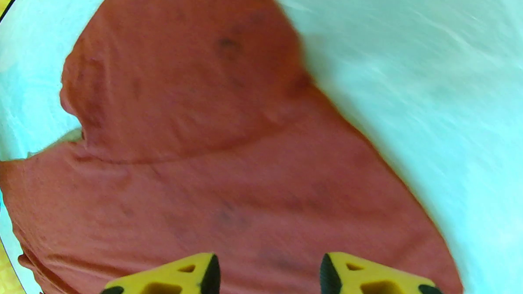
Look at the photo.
[request] How much do the fingers need to go left or right to get in line with the red cloth @ <212, 145>? (Unit: mm) Digits only. Positive means right.
[reply] -33
[request] Does the TCP fall short of the red cloth @ <212, 145> after 210 millimeters along its heading? Answer yes or no.
[reply] No
